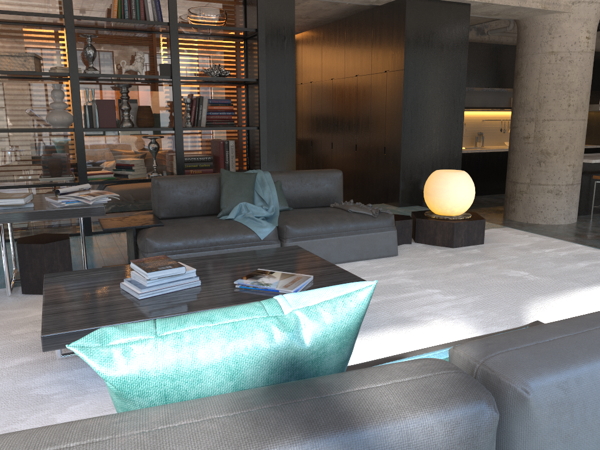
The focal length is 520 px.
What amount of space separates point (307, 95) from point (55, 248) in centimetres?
619

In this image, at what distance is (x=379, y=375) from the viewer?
925mm

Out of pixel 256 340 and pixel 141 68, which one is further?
pixel 141 68

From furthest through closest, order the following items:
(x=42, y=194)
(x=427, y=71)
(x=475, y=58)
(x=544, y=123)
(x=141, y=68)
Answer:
(x=475, y=58) → (x=544, y=123) → (x=427, y=71) → (x=141, y=68) → (x=42, y=194)

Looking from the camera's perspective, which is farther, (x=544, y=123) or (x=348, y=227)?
(x=544, y=123)

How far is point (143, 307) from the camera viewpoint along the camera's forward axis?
7.49 feet

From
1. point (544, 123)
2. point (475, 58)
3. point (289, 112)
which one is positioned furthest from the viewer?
point (475, 58)

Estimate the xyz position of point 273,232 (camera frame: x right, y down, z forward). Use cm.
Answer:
(-20, 5, 383)

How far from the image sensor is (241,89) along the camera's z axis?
616cm

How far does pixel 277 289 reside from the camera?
8.11 ft

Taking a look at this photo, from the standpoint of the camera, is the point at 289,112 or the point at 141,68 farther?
the point at 289,112

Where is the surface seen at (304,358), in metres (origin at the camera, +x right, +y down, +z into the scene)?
(0.01, 0.24, 0.92)

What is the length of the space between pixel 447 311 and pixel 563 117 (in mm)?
5746

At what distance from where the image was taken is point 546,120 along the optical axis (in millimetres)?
7626

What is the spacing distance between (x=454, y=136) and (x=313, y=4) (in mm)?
2723

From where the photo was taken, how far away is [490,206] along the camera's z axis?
950 centimetres

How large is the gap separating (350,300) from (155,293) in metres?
1.67

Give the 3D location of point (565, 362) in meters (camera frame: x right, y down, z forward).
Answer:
(0.50, 0.26, 0.97)

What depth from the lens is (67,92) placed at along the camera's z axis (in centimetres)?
539

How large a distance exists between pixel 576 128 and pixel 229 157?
205 inches

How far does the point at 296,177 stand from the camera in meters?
4.46

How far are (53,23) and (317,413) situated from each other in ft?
18.1

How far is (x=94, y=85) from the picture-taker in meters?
5.48
